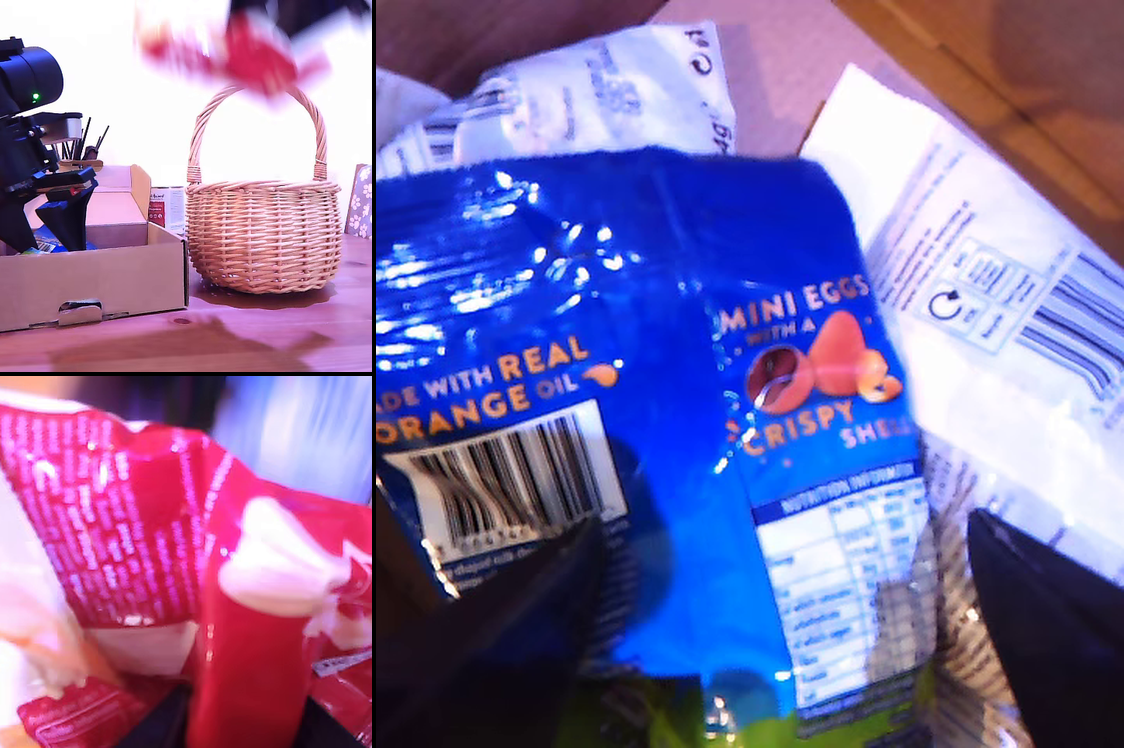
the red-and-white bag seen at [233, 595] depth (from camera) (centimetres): 10.6
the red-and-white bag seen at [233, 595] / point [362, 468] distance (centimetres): 24.7
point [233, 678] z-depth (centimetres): 11.0
